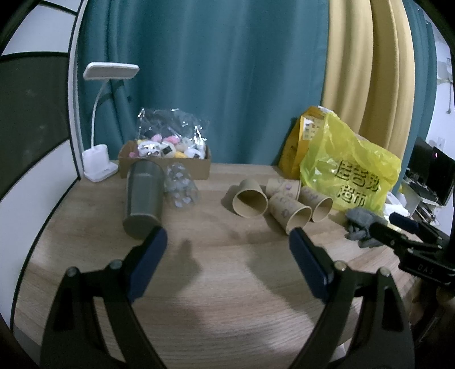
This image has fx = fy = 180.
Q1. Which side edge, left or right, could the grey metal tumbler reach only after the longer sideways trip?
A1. right

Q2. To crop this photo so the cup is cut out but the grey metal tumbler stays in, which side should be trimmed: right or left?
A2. right

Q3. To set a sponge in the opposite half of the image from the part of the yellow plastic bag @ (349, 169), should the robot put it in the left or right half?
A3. left

